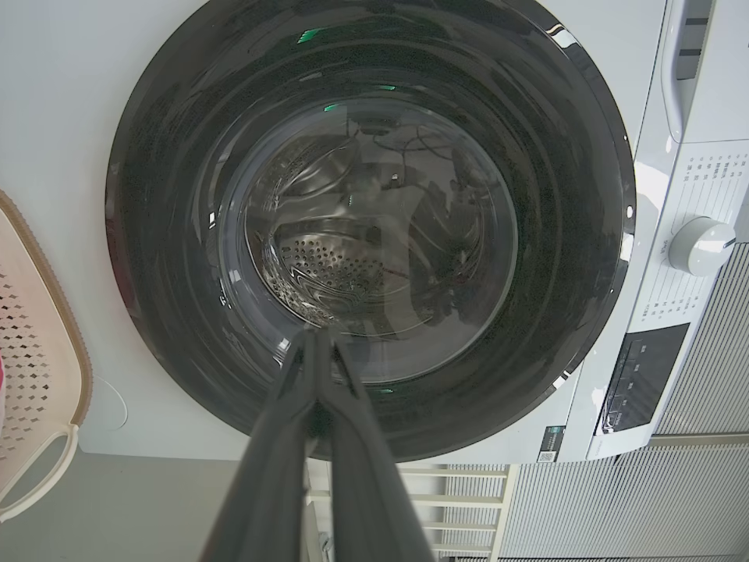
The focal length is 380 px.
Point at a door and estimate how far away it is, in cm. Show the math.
Location: (172, 235)
Edges: (107, 230), (633, 230)
Span in pixels = 633 - 107 = 526 px
True span: about 44.7 cm
Distance = focal length * true span / span in pixels = 380 * 44.7 / 526 = 32.3 cm
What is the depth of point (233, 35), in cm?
27.1
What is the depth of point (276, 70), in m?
0.29
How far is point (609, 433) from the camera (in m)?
0.42
